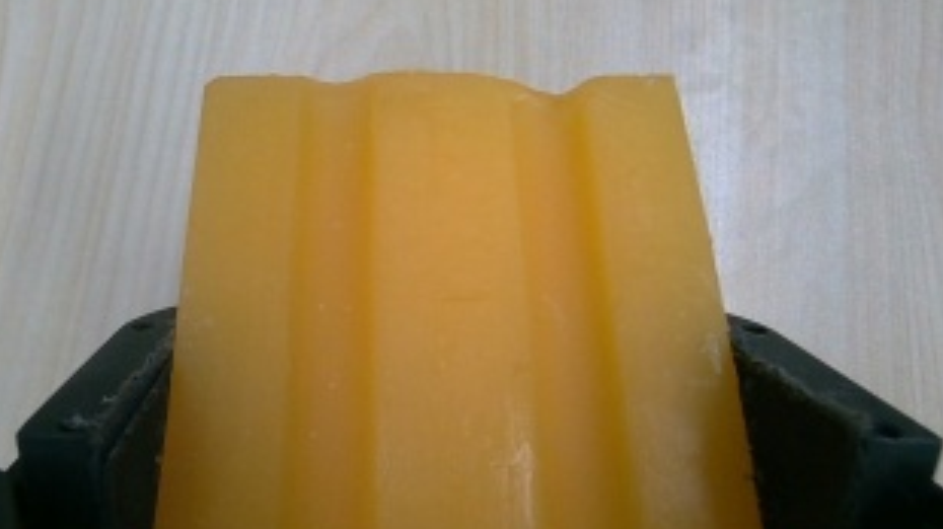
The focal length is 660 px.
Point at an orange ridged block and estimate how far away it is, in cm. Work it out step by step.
Pixel: (457, 497)
Edge pixels: (174, 370), (731, 370)
Size in pixels = 731 − 174 = 557 px
Physical size ≈ 6.5 cm
Distance = focal length × physical size / size in pixels = 660 × 6.5 / 557 = 7.7 cm
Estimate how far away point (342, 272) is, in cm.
8.0
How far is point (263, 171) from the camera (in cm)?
8.4
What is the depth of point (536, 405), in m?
0.07
